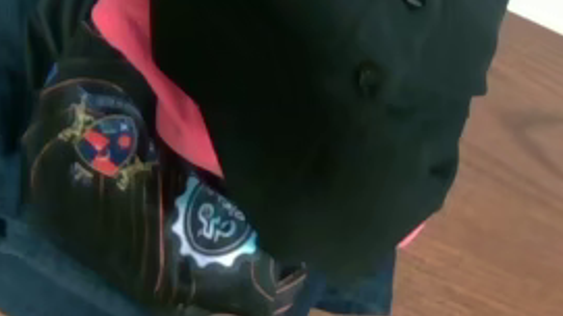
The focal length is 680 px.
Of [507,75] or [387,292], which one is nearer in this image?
[387,292]

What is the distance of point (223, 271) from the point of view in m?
0.327

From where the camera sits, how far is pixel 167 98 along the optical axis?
301 millimetres

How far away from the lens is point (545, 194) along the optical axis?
505 mm

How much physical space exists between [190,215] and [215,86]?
0.071 m

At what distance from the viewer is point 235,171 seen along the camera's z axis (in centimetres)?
30.7

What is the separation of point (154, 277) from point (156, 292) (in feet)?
0.033

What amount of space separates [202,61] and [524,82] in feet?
1.116

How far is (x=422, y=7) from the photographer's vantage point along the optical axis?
0.267m

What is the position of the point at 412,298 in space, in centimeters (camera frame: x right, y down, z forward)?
(8.4, 9.1, 44.1)

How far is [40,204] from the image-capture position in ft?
1.033

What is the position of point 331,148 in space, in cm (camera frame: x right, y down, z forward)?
(1.9, -0.4, 27.1)

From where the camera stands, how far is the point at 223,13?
0.862ft

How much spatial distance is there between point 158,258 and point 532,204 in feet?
0.979

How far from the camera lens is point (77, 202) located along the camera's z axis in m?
0.312

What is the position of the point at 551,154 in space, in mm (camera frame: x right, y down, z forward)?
(205, -3, 519)

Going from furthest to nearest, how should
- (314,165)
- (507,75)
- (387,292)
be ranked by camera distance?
(507,75), (387,292), (314,165)

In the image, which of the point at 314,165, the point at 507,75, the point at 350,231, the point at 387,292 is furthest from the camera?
the point at 507,75

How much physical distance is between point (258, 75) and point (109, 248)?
12.0 centimetres

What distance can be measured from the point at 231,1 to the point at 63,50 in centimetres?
10.3

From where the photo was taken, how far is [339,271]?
333mm

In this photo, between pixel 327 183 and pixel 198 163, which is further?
pixel 198 163

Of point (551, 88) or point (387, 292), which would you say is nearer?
point (387, 292)
